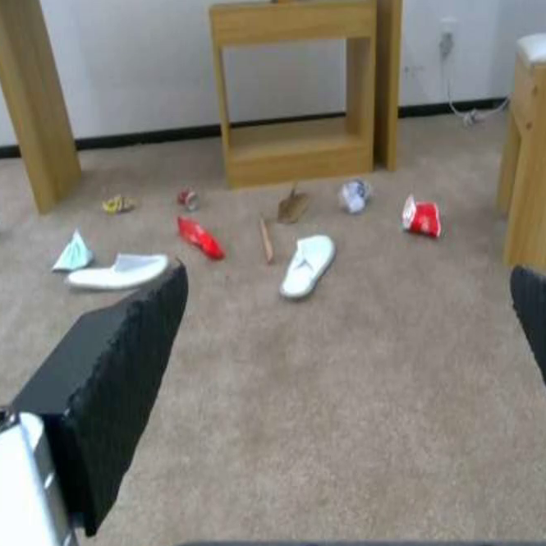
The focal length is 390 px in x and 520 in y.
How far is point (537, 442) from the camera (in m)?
0.67
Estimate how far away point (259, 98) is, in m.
2.03
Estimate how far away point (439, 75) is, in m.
2.16
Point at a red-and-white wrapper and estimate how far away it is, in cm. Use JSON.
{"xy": [420, 215], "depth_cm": 119.6}
